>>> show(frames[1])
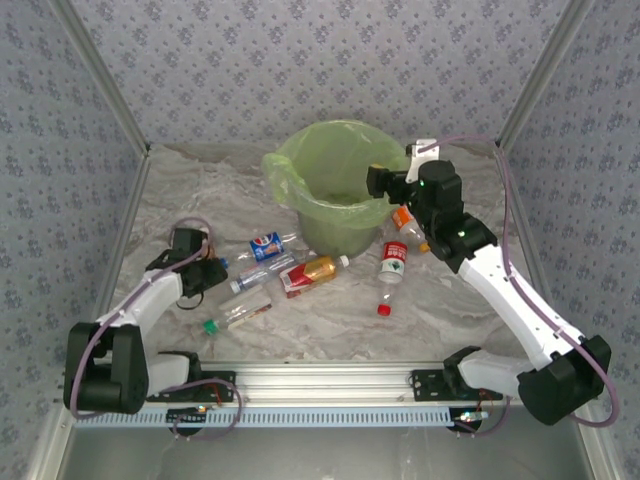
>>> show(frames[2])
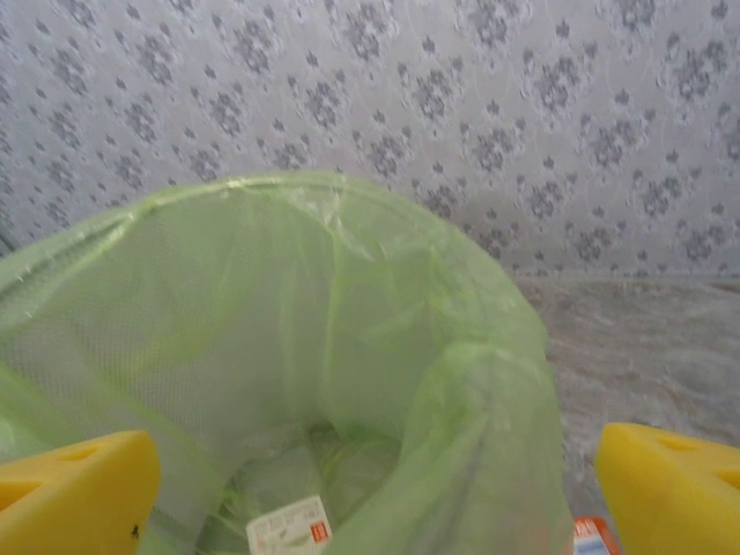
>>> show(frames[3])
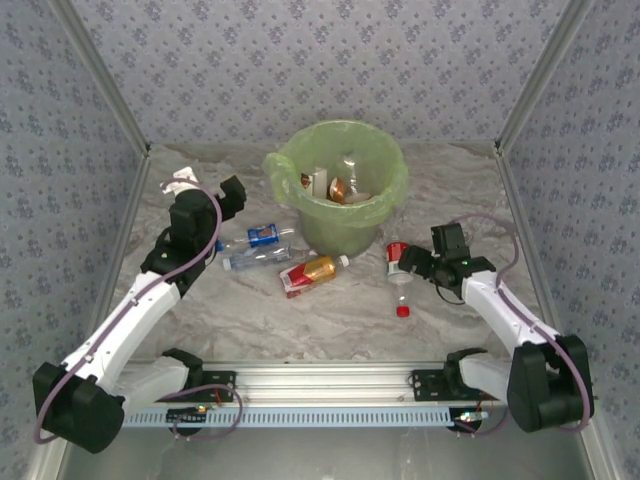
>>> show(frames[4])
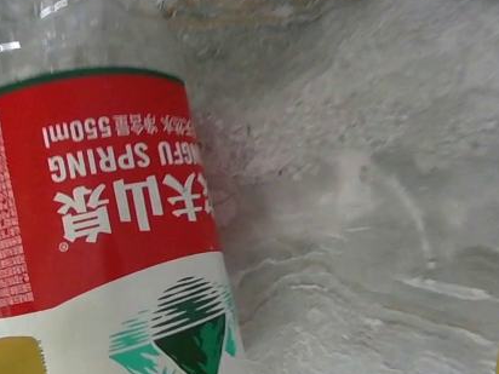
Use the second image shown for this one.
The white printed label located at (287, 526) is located 291 millimeters from the end effector's fingertips.
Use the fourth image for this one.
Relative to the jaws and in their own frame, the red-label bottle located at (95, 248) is 41 millimeters left, 10 millimeters up and 23 millimeters forward.
